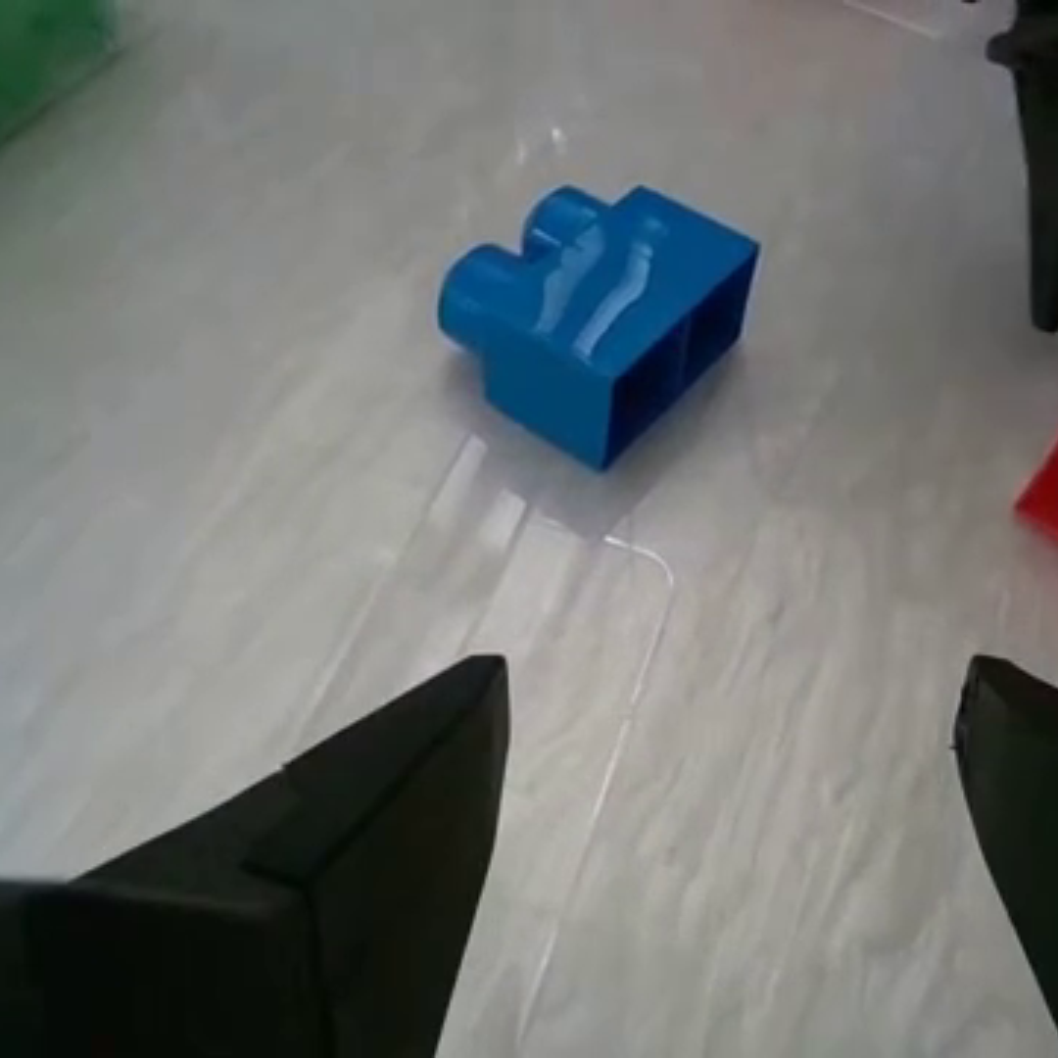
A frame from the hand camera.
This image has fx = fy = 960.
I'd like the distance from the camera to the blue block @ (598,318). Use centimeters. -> about 21.0 centimeters
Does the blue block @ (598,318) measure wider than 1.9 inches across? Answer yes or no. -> yes
